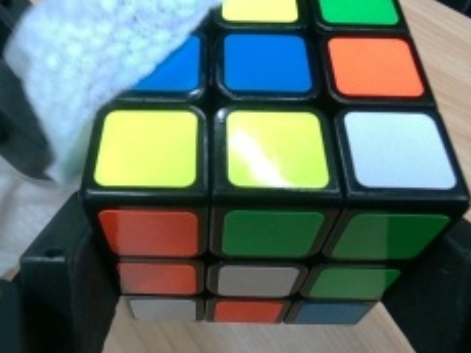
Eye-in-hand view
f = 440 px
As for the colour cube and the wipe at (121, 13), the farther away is the wipe.
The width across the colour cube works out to five centimetres.
